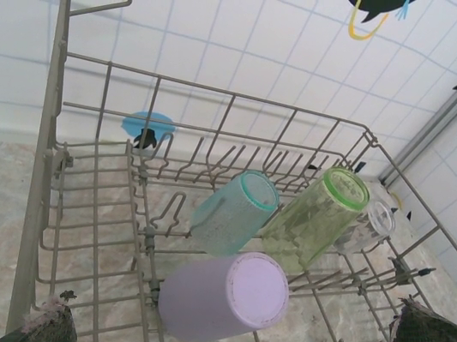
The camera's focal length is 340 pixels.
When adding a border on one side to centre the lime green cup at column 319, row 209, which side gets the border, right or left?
Right.
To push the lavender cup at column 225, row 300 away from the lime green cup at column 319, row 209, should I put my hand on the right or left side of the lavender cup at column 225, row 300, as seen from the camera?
Right.
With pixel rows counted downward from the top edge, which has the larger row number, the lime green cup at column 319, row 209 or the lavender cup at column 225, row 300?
The lavender cup.
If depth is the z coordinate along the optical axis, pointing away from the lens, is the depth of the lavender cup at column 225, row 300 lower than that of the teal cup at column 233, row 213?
Yes.
